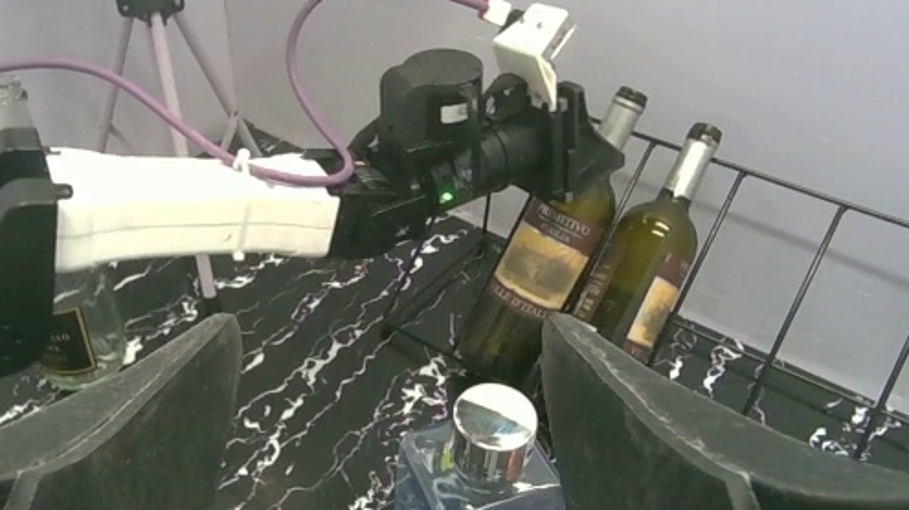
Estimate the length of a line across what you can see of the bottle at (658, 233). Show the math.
True size ≈ 6.9 cm
Opposite edges: (623, 216), (695, 252)
Size in the image = sqrt((695 - 623)^2 + (252 - 216)^2) = 80 px
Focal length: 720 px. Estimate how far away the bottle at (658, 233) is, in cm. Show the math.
Depth = focal length * true size / size in the image = 720 * 6.9 / 80 = 62.1 cm
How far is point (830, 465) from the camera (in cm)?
7.6
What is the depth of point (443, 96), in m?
0.487
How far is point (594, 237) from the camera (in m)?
0.649
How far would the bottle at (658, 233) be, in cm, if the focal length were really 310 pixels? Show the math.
Depth = focal length * true size / size in the image = 310 * 6.9 / 80 = 26.7 cm
